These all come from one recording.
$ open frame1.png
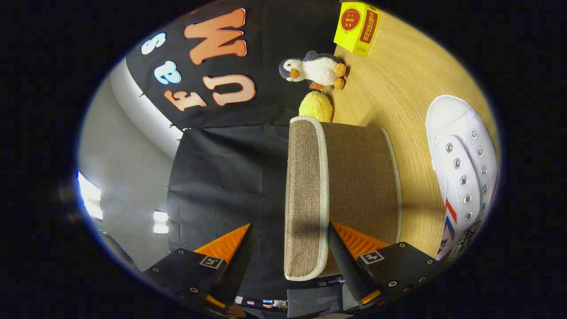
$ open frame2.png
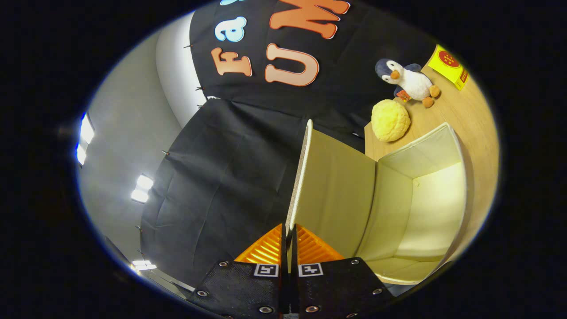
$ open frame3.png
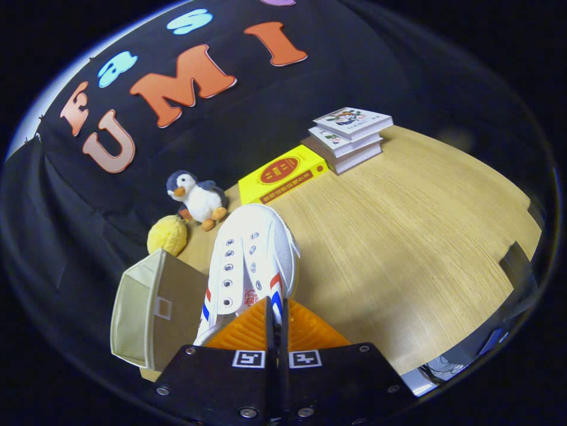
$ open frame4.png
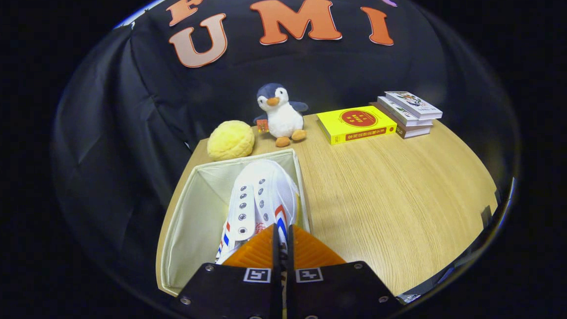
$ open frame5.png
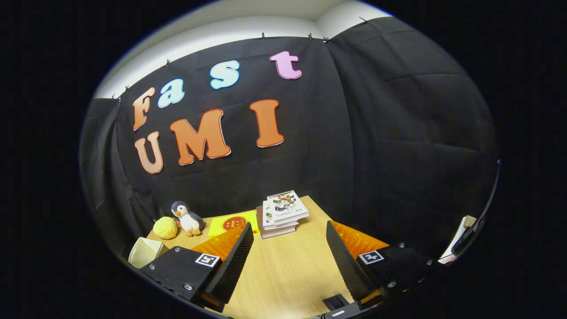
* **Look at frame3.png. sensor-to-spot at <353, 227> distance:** 35.5 centimetres
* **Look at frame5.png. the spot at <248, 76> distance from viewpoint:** 70.4 centimetres
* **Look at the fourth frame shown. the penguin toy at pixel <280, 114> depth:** 48.5 centimetres
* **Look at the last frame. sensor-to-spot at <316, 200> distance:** 98.6 centimetres
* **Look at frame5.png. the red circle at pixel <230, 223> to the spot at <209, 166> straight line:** 39.6 centimetres
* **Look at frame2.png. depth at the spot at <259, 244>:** 10.3 centimetres
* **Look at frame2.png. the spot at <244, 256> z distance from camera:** 8.5 centimetres
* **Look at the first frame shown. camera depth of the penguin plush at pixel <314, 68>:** 34.2 centimetres
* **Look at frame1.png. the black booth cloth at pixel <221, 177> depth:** 102.2 centimetres
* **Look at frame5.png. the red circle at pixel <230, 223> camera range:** 62.4 centimetres
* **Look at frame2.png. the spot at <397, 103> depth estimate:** 34.8 centimetres
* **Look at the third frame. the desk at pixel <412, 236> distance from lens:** 27.7 centimetres
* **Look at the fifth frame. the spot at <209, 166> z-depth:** 77.3 centimetres
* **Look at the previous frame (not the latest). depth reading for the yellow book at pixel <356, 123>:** 49.7 centimetres
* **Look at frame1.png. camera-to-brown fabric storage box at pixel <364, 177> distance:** 18.4 centimetres
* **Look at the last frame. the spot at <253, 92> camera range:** 73.7 centimetres
